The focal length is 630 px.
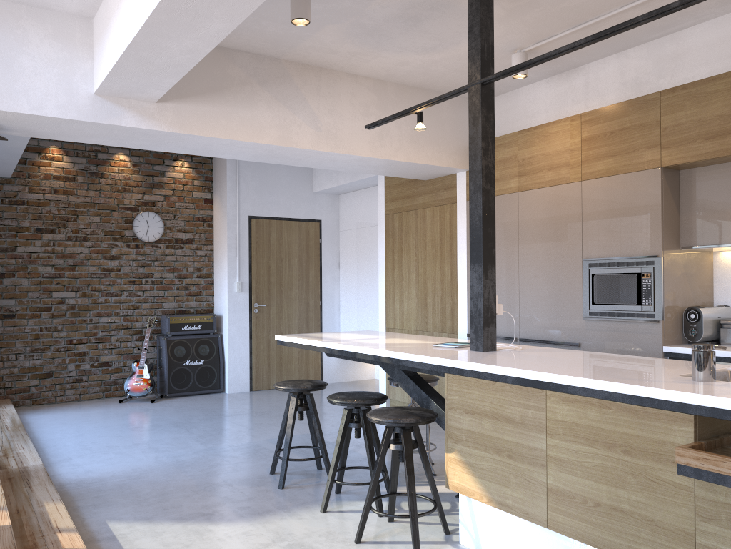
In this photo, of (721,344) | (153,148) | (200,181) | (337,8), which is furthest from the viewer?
(200,181)

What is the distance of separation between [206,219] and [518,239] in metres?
4.31

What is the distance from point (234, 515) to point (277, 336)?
1.42 m

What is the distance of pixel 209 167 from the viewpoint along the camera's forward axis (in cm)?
789

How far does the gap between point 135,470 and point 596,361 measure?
3167 mm

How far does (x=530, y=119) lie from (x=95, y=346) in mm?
5246

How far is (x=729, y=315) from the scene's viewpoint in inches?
163

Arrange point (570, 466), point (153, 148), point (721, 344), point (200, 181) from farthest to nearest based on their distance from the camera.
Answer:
point (200, 181) → point (153, 148) → point (721, 344) → point (570, 466)

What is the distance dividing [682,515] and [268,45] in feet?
11.8

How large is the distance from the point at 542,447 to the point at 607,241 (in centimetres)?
222

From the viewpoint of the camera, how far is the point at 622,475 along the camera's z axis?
2.23 meters

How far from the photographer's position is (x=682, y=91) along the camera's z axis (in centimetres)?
386

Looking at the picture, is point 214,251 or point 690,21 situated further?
point 214,251

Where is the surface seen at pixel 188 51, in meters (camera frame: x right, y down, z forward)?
(-0.87, -1.15, 3.13)

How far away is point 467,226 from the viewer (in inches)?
216

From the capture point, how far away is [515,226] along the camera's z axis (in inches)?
197

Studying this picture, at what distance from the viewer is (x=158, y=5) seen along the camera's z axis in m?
2.62

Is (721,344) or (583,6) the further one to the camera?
(721,344)

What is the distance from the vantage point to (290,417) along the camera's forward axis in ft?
13.3

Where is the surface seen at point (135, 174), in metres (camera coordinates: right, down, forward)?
(-2.69, -1.29, 7.40)

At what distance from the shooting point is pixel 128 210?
24.1ft

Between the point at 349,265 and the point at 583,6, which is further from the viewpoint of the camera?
the point at 349,265

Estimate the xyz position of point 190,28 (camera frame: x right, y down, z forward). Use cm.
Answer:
(-79, -115, 286)
